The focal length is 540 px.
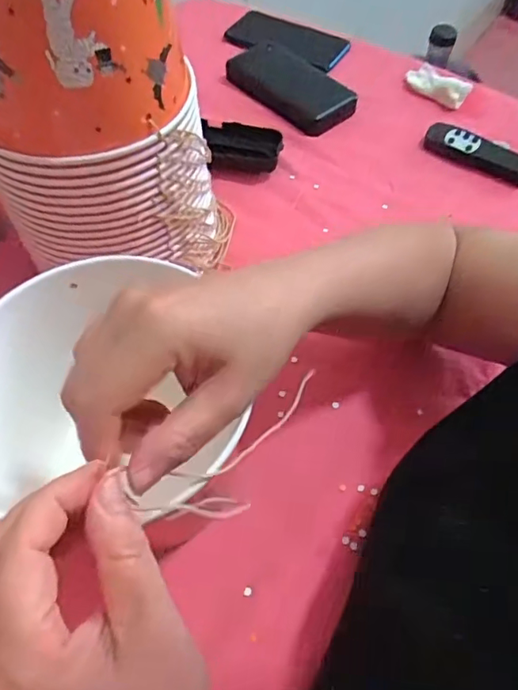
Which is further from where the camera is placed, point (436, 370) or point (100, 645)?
point (436, 370)

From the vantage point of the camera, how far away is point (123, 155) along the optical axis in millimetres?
347

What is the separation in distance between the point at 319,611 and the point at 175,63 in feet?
1.210

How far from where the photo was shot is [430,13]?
3.019ft

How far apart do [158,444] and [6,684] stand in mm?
90

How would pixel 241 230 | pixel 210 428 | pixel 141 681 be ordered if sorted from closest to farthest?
pixel 141 681
pixel 210 428
pixel 241 230

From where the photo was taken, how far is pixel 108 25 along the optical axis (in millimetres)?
292

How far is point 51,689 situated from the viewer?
16.2 centimetres

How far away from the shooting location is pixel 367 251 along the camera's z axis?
0.339 m

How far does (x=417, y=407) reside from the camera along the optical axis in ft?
1.381

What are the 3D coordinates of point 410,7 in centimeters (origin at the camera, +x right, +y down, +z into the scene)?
(22.7, -50.5, 80.3)

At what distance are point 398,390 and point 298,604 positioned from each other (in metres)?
0.175

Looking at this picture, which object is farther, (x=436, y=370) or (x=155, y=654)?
(x=436, y=370)

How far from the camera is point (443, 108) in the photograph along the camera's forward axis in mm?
613

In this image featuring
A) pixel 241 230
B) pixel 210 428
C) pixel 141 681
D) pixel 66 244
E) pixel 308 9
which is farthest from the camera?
pixel 308 9

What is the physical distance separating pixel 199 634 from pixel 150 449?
0.189m

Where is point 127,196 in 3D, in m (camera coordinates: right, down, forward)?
(-0.091, -0.103, 0.374)

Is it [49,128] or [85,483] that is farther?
[49,128]

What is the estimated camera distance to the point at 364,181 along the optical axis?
565mm

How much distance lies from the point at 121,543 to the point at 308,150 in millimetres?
482

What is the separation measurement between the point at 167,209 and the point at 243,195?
0.537 ft

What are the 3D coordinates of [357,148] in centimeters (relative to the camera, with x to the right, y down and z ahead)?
(10.8, -21.6, 59.1)

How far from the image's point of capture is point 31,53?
0.287 meters
